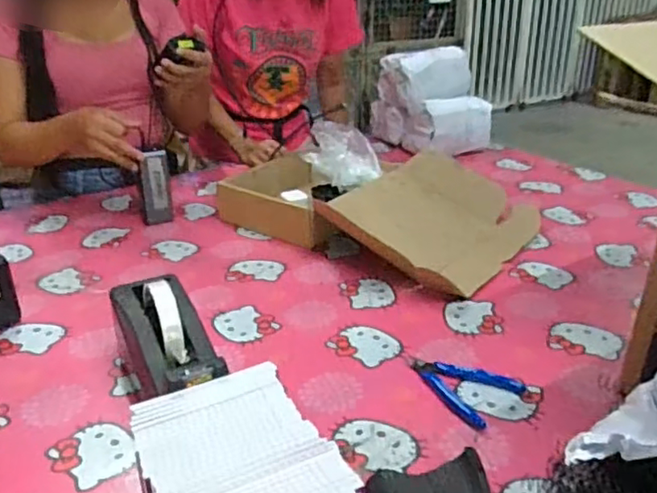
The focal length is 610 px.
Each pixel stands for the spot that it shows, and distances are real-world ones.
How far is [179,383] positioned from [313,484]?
6.33 inches

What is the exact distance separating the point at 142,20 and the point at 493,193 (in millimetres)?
752

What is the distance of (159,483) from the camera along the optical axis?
0.436 m

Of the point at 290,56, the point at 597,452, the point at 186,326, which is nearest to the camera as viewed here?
the point at 597,452

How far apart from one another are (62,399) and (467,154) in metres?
1.086

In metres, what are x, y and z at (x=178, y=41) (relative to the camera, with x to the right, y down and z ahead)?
(-0.258, -0.353, 1.045)

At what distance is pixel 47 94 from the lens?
112.4cm

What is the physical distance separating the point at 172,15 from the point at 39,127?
15.02 inches

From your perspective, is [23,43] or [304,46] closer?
[23,43]

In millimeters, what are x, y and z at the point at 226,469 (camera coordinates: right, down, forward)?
(-75, 165, 451)

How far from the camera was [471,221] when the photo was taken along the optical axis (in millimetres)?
1036

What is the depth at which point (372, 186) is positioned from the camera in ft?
3.494

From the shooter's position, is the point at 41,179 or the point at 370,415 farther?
the point at 41,179

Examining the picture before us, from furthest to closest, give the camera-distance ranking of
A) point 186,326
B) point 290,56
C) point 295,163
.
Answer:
point 290,56
point 295,163
point 186,326

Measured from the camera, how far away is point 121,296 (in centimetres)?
64.4

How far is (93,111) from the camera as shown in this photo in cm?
98.2

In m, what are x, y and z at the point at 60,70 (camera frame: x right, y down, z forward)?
(-0.498, -0.328, 1.118)

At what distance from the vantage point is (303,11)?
1.410 metres

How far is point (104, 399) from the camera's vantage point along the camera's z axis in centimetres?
63.6

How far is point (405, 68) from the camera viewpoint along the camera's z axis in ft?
4.529

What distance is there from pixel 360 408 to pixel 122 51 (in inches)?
34.66

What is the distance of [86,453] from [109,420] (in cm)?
4.5

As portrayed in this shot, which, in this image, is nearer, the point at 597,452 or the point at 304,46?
the point at 597,452
